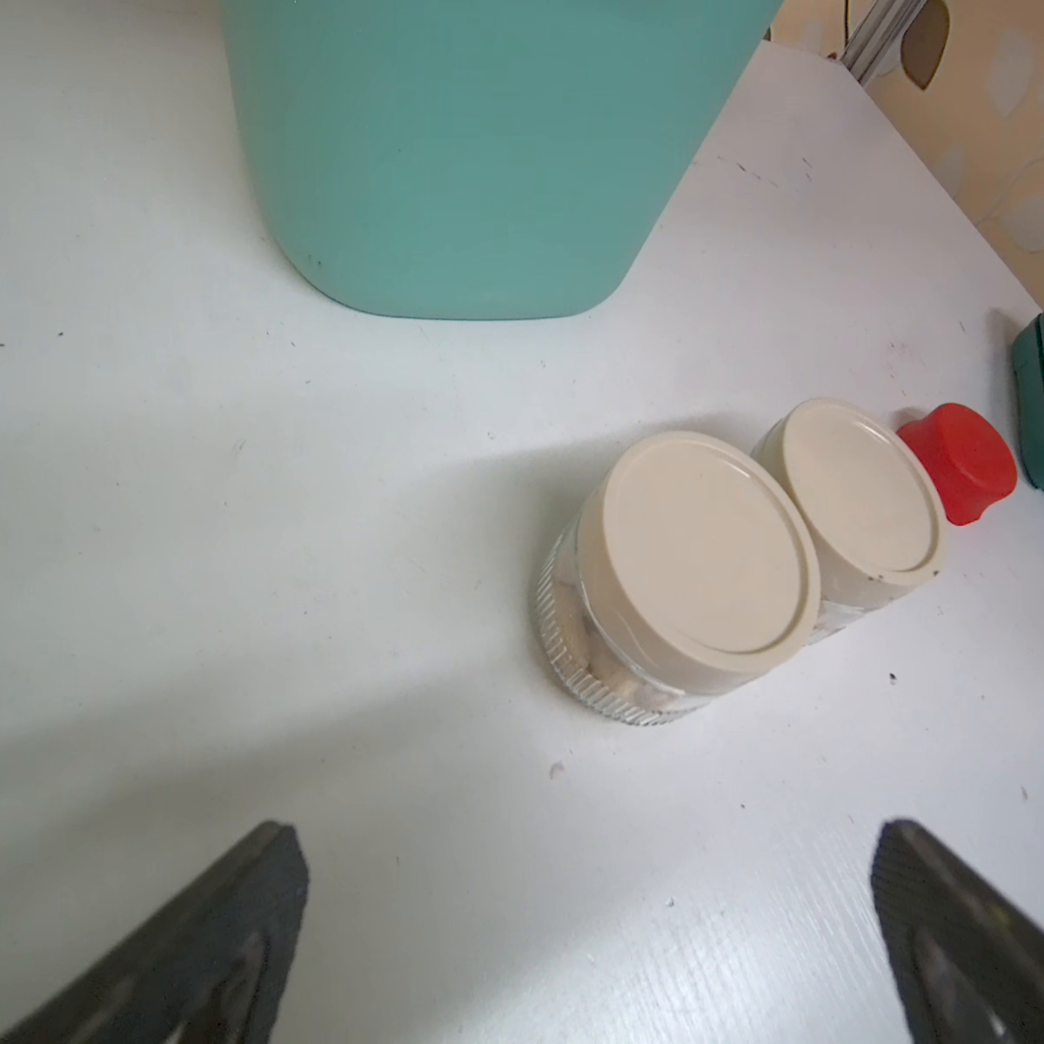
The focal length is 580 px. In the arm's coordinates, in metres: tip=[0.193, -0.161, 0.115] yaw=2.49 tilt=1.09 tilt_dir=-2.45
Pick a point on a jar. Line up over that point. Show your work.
Jar: pixel (675, 599)
Where the gripper would land: (453, 882)
Error right in the image: about 0.042 m
Error up in the image: about 0.064 m
Image right, in the arm's axes = (cos(yaw), sin(yaw)) = (cos(2.49), sin(2.49)) = (-0.795, 0.606)
Image up, in the arm's axes = (-sin(yaw), cos(yaw)) = (-0.606, -0.795)
Move = error right * image right + error up * image up = 0.042 * (-0.795, 0.606) + 0.064 * (-0.606, -0.795) = (-0.072, -0.025) m
New position = tip + move = (0.193, -0.161) + (-0.072, -0.025) = (0.121, -0.186) m
Distance to move = sqrt((-0.072)^2 + (-0.025)^2) = 0.076 m
Lined up before moving (within 0.02 m)? 0.076 >= 0.02, so no
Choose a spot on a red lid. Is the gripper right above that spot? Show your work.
Red lid: pixel (953, 440)
Where the gripper would land: (453, 882)
Error right in the image: about 0.267 m
Error up in the image: about 0.216 m
Image right, in the arm's axes = (cos(yaw), sin(yaw)) = (cos(2.49), sin(2.49)) = (-0.795, 0.606)
Image up, in the arm's axes = (-sin(yaw), cos(yaw)) = (-0.606, -0.795)
Move = error right * image right + error up * image up = 0.267 * (-0.795, 0.606) + 0.216 * (-0.606, -0.795) = (-0.343, -0.010) m
New position = tip + move = (0.193, -0.161) + (-0.343, -0.010) = (-0.150, -0.171) m
Distance to move = sqrt((-0.343)^2 + (-0.010)^2) = 0.343 m
Lined up (within 0.02 m)? 0.343 >= 0.02, so no
